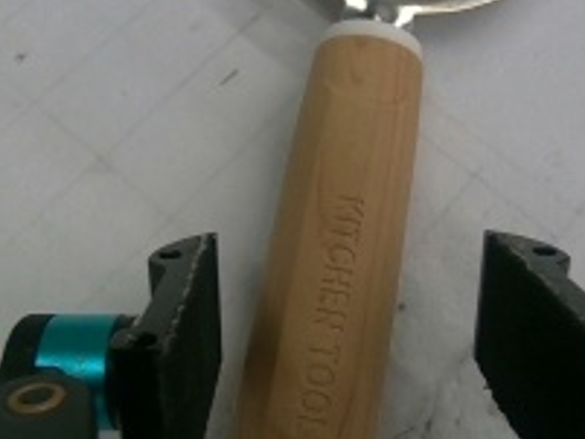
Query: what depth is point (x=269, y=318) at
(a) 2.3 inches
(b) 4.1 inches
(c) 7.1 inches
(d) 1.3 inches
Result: (b) 4.1 inches
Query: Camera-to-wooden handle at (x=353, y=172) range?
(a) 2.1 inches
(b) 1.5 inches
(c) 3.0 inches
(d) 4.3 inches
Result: (d) 4.3 inches
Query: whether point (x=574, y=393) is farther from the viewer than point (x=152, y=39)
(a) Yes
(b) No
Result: (b) No
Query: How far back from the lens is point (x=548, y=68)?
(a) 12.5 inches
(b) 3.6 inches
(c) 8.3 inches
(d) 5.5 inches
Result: (d) 5.5 inches
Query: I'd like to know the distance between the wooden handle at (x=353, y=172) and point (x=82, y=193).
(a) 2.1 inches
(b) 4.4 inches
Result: (a) 2.1 inches
